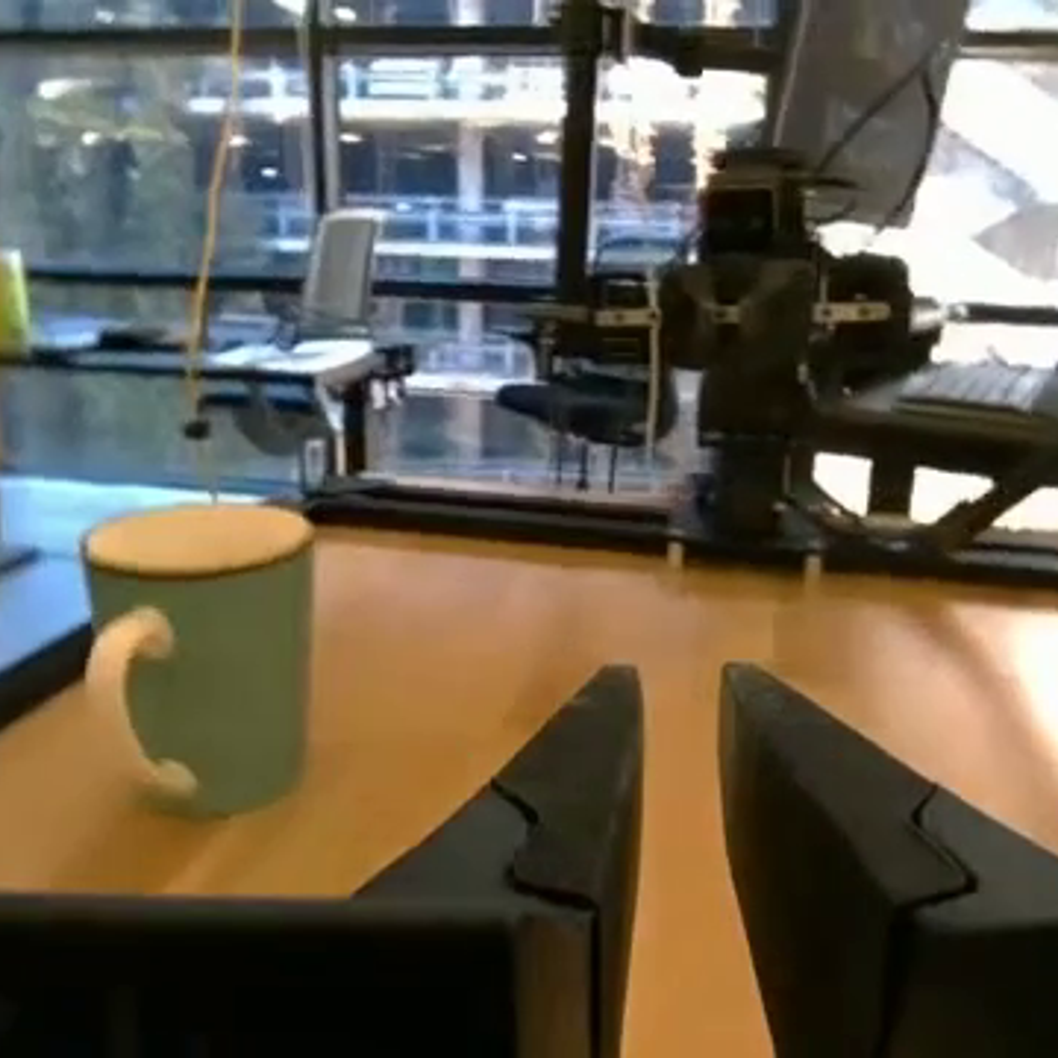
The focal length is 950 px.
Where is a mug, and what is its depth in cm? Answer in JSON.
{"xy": [198, 571], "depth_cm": 37.3}
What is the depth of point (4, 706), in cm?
48.3
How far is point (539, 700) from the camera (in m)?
0.532
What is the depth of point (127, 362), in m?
2.073
